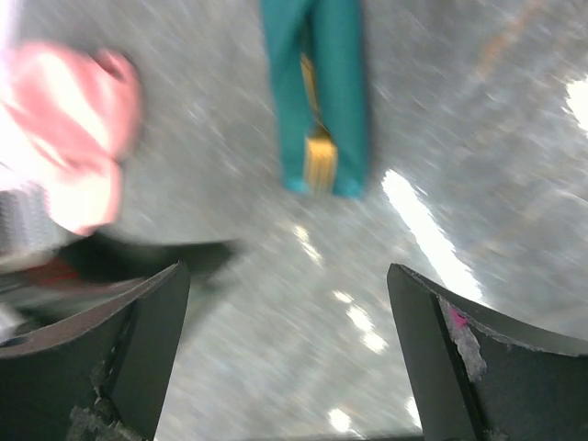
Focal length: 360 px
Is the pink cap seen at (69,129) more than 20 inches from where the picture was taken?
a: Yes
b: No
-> b
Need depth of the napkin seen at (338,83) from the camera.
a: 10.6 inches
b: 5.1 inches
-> a
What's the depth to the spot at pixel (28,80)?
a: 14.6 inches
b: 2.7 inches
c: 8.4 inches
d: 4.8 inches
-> a
